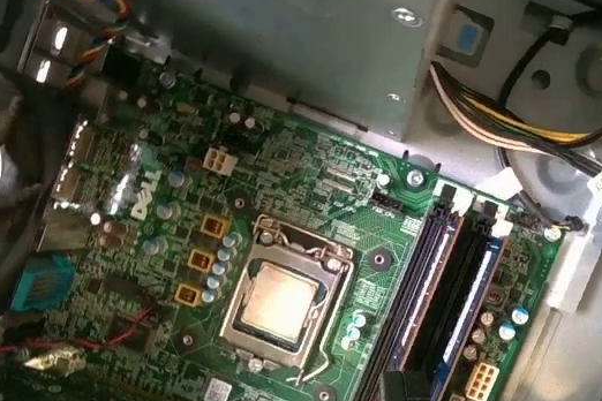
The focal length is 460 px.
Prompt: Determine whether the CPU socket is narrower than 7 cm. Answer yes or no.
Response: Yes.

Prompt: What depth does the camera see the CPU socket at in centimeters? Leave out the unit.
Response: 22.4

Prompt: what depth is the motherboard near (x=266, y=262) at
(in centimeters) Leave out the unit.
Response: 22.4

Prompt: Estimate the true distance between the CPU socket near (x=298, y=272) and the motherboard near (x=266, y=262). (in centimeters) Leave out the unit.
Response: 1.6

